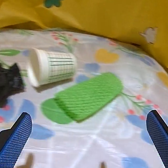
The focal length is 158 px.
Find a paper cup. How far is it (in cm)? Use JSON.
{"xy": [50, 70], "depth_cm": 25.7}
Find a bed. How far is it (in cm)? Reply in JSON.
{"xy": [81, 156], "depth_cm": 19.2}
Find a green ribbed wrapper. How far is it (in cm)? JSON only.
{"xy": [88, 97], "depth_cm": 25.6}
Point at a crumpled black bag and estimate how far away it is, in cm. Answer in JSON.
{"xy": [0, 80], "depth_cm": 18.4}
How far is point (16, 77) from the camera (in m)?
0.247
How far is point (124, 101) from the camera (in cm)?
30.4
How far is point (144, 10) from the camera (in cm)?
36.8
